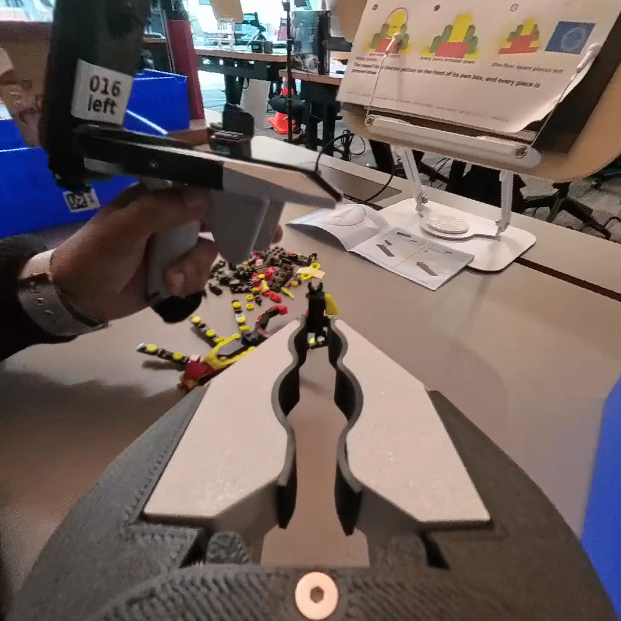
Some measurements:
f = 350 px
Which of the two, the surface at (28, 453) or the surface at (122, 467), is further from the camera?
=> surface at (28, 453)
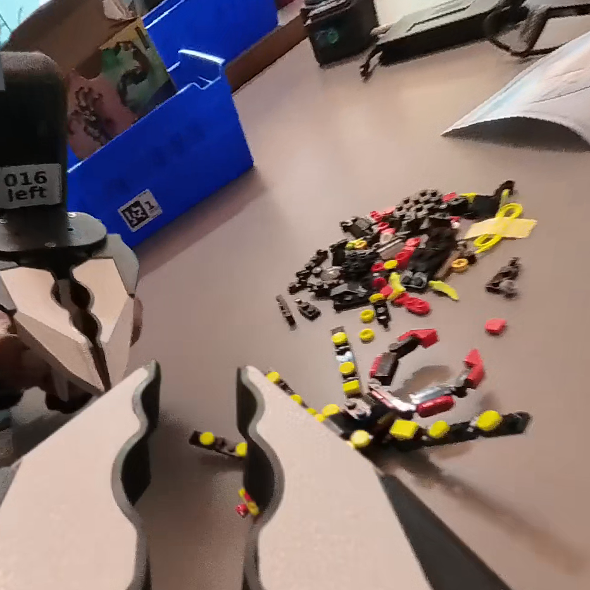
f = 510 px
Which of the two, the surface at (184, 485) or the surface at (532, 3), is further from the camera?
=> surface at (532, 3)
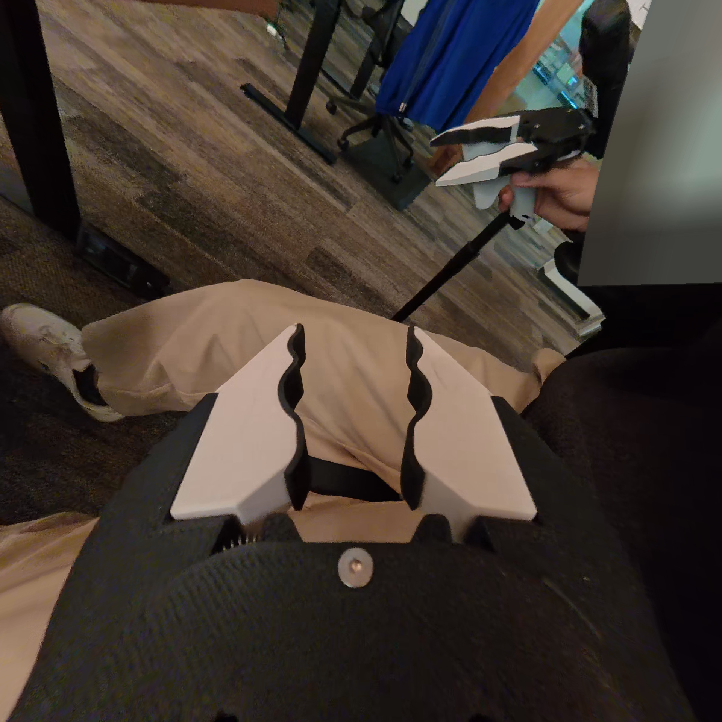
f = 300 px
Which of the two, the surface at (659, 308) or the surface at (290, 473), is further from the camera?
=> surface at (659, 308)
